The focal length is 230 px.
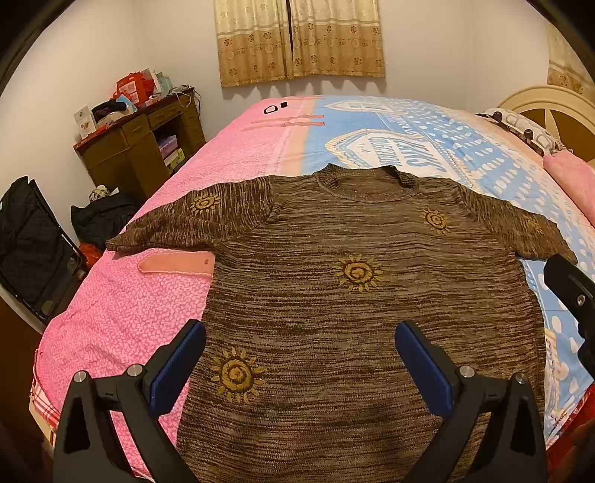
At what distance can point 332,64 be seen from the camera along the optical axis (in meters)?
1.453

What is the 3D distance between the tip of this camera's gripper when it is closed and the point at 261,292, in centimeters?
11.9

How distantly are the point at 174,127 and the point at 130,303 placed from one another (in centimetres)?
225.8

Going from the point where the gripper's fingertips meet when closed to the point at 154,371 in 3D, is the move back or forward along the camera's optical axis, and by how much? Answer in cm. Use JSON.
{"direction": "back", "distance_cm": 6.7}

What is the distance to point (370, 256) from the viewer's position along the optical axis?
26.3cm

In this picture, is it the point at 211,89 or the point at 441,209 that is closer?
the point at 441,209

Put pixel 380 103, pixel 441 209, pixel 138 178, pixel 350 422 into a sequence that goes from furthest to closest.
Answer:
pixel 138 178 > pixel 380 103 > pixel 441 209 > pixel 350 422

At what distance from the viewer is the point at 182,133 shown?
5.971ft

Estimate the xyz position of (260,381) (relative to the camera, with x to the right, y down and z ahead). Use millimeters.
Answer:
(-35, 113, 180)

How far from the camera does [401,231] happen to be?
0.285 metres

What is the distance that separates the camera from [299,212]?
330 mm

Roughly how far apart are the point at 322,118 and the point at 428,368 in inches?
28.77

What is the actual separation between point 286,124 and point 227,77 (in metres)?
1.868

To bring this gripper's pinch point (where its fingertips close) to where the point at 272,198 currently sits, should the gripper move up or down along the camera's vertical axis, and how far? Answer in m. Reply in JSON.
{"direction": "up", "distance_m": 0.123}

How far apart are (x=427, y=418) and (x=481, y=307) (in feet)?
0.464

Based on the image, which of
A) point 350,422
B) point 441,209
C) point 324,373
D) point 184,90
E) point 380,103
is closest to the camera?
point 350,422

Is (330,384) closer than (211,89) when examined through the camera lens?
Yes

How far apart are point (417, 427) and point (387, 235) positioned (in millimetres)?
231

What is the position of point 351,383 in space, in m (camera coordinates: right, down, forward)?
(0.045, 0.110, 0.172)

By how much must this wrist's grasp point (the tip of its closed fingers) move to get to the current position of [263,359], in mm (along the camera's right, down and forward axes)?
(-33, 62, 65)

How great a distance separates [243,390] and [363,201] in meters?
0.302

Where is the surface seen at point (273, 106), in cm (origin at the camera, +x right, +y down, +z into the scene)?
(-10.4, -60.7, 78.4)

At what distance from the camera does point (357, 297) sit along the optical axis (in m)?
0.229

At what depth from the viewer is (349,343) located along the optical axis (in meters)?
0.197

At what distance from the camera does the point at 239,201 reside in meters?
0.353

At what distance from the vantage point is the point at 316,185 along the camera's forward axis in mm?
371

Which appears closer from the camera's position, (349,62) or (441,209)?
(441,209)
